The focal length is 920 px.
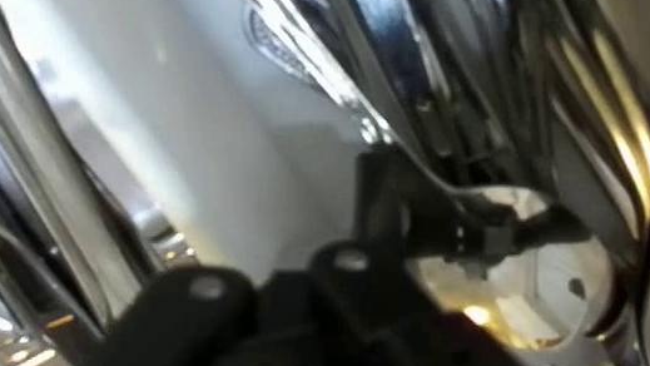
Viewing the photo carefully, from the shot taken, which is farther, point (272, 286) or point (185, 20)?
point (185, 20)

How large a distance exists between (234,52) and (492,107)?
50 millimetres

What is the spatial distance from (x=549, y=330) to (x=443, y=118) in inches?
1.88

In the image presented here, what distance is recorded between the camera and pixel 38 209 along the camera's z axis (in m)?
0.18

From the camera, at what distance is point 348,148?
177 millimetres

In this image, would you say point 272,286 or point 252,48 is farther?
point 252,48

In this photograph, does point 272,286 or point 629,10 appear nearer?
point 272,286

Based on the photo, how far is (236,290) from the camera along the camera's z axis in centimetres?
11.7

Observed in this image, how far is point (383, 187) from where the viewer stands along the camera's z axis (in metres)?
0.15

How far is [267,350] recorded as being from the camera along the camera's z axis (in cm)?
11.6

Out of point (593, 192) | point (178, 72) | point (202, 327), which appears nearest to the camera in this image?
point (202, 327)

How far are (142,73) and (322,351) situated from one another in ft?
0.18

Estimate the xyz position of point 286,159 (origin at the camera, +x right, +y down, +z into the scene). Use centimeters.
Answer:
(-0.7, -0.5, 17.5)

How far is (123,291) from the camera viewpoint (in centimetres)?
18.7

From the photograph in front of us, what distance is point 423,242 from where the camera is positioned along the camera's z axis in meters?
0.17

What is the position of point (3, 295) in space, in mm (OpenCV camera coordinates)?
(-62, 22, 187)

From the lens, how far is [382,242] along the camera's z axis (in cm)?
13.1

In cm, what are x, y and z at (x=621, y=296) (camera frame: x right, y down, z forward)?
(5.9, 2.2, 17.9)

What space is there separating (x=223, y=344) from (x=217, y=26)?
0.254 ft

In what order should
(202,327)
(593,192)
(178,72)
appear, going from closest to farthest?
(202,327) → (178,72) → (593,192)

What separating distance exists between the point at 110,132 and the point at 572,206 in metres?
0.09

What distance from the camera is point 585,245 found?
17.7 cm

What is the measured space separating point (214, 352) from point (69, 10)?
0.06m
